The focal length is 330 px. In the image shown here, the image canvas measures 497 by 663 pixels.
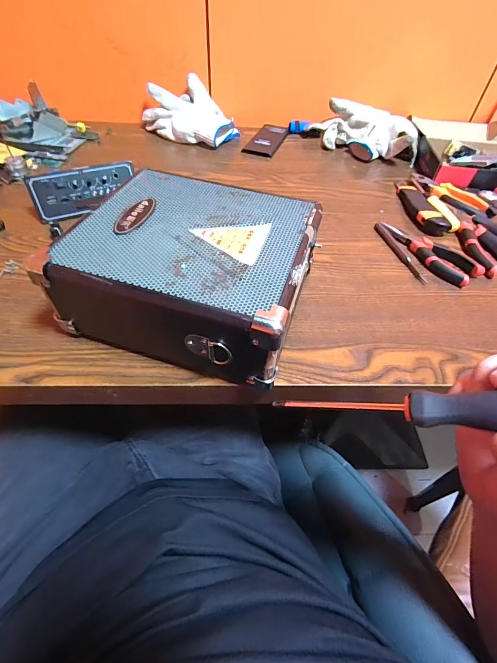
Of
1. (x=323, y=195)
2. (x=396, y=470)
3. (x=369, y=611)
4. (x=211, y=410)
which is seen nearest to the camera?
(x=369, y=611)

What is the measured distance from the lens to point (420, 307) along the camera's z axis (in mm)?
418

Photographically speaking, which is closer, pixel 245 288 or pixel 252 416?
pixel 245 288

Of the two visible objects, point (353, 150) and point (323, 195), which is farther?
point (353, 150)

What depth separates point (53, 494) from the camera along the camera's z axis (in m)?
0.396

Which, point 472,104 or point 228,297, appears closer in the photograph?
point 228,297

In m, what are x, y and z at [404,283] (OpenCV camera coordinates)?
(0.209, -0.065, 0.445)

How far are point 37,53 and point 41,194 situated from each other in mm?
392

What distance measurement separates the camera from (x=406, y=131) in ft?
2.132

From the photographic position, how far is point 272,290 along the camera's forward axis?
290 mm

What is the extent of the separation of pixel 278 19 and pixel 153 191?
0.560 m

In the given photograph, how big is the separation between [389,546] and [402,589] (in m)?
0.041

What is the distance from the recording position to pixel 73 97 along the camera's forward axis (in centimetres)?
69.1

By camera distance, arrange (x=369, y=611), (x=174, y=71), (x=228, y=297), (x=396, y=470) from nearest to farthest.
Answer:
(x=228, y=297)
(x=369, y=611)
(x=174, y=71)
(x=396, y=470)

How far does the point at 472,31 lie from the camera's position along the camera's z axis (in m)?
0.656

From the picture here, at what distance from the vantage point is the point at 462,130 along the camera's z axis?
75.4cm

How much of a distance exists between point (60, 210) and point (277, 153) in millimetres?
424

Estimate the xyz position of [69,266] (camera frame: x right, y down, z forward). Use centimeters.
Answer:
(-16.0, -5.8, 29.6)

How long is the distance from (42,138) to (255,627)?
0.821 m

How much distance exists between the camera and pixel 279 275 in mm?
302

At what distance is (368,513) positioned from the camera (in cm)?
43.0

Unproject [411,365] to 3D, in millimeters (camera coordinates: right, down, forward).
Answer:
(178, 37, 362)

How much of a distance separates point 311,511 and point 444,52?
35.77 inches
